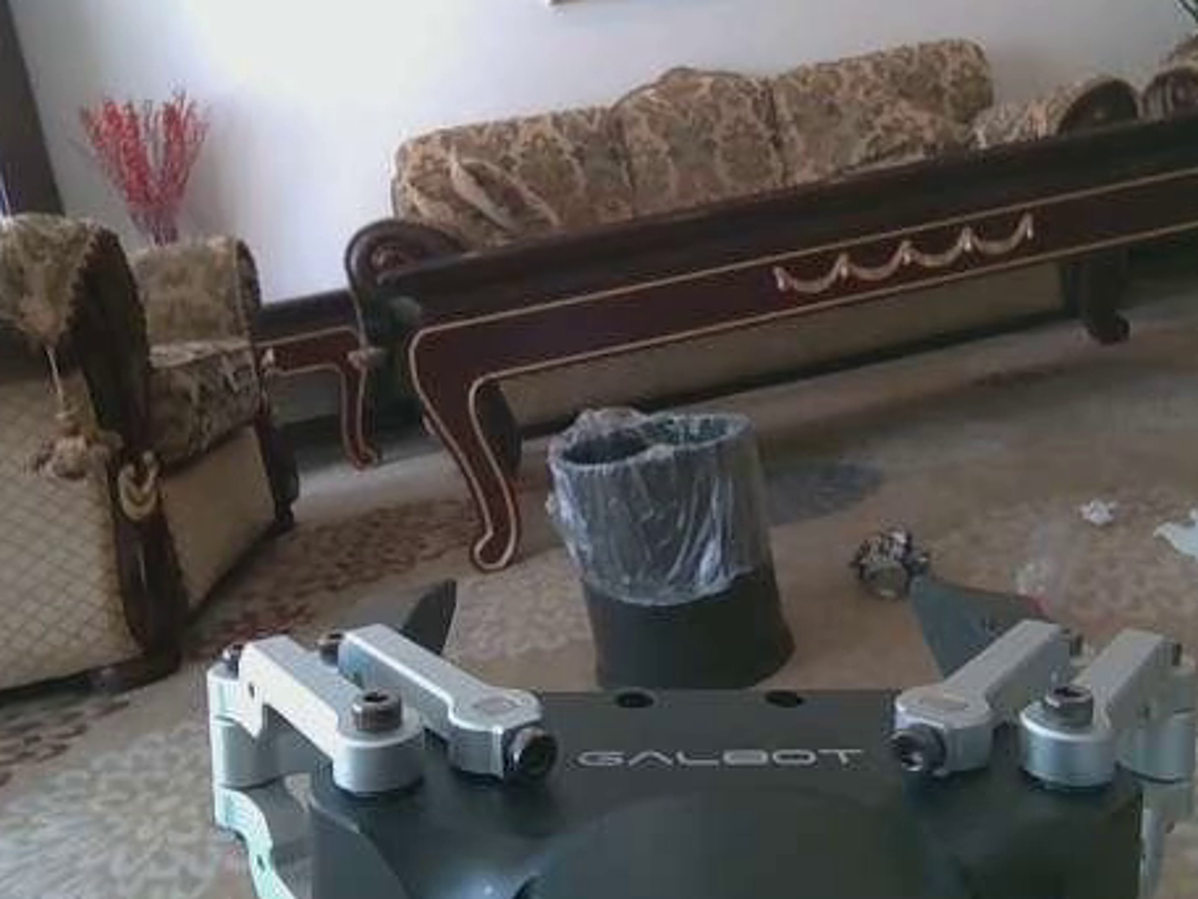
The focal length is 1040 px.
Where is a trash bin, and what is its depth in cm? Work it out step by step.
Pixel: (656, 507)
Edges: (578, 565), (766, 531)
Span in pixels = sqrt((766 - 578)^2 + (565 - 531)^2) = 191 px
True span ≈ 20.2 cm
Distance = focal length * true span / span in pixels = 1040 * 20.2 / 191 = 110.0 cm
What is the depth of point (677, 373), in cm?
283.8
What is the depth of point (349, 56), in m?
3.566
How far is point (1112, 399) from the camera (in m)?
1.963
